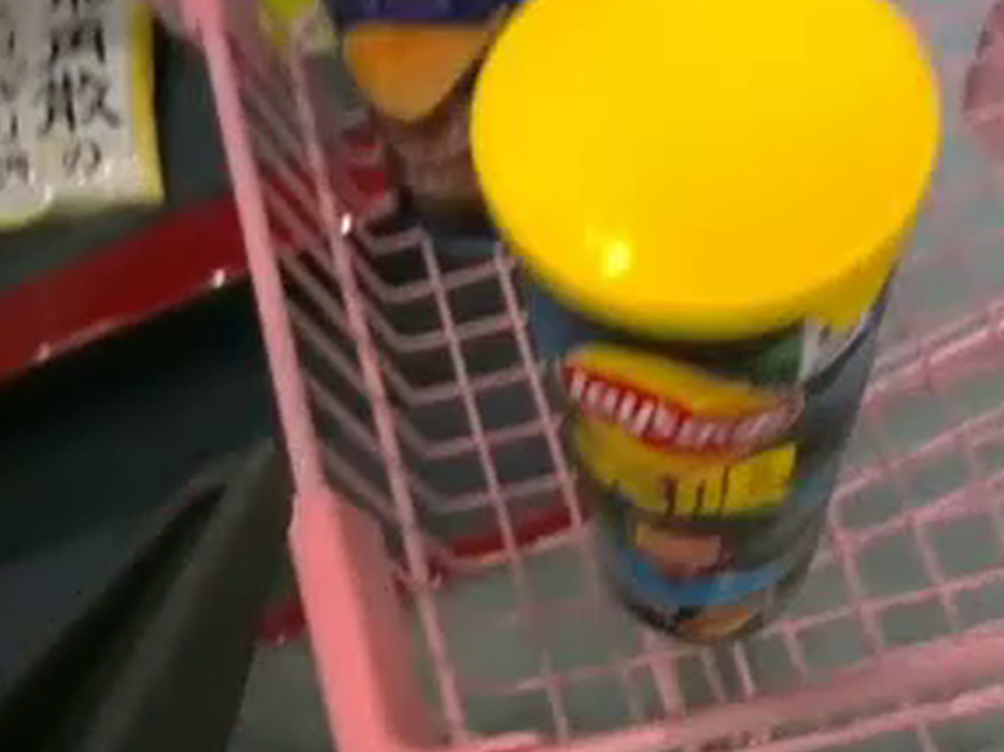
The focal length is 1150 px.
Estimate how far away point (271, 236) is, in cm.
30.5
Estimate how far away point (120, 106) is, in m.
0.582
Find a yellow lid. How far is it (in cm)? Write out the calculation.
Location: (711, 89)
Edge pixels: (474, 134), (939, 134)
Span in the image = 939 - 474 = 465 px
True span ≈ 6.8 cm
Distance = focal length * true span / span in the image = 1150 * 6.8 / 465 = 16.8 cm
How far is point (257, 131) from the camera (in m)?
0.320
